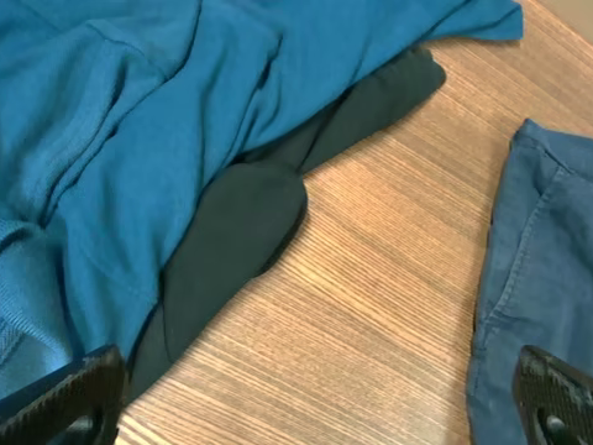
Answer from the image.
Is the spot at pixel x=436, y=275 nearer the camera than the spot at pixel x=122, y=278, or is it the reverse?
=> The spot at pixel x=122, y=278
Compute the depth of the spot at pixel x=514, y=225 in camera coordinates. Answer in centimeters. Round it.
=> 32 cm
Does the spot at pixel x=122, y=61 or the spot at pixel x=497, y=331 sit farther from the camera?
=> The spot at pixel x=497, y=331
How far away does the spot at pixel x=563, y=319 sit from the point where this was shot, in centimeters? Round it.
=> 31 cm
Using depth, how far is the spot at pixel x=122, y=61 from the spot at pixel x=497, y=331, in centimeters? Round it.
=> 31 cm
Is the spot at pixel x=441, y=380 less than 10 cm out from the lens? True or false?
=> False
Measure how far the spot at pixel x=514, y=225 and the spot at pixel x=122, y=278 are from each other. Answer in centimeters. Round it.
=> 29 cm
